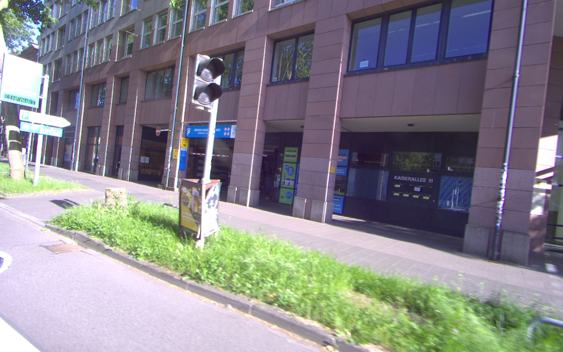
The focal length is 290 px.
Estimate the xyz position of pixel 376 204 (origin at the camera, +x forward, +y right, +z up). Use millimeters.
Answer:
(12274, 3955, -818)

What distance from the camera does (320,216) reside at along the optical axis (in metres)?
10.4

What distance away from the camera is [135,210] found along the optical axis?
21.2 feet

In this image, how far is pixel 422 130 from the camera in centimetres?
1109

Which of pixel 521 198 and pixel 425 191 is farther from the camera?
pixel 425 191

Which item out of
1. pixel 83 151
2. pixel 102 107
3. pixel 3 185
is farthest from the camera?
pixel 83 151

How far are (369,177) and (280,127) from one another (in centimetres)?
477

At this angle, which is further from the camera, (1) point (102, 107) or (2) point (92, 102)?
(2) point (92, 102)

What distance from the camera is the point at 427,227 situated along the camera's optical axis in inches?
435

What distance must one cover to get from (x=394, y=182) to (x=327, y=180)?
3.34 metres

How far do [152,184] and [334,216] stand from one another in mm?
12890

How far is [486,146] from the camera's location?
25.0 feet

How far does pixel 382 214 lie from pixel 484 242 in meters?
4.74

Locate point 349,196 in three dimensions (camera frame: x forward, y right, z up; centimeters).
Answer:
(1305, 303, -54)

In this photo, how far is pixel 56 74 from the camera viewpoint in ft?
101

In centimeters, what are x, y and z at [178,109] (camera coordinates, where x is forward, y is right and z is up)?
(1622, -585, 401)

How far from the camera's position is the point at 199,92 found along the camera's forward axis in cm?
443

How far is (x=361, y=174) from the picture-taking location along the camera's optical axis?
12.8m

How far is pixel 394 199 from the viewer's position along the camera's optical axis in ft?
38.8

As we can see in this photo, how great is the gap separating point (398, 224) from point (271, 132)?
792 centimetres

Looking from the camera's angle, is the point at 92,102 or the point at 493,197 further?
the point at 92,102

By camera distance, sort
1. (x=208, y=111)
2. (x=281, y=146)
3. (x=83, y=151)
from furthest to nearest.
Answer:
(x=83, y=151), (x=281, y=146), (x=208, y=111)

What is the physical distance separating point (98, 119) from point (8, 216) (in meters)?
20.2
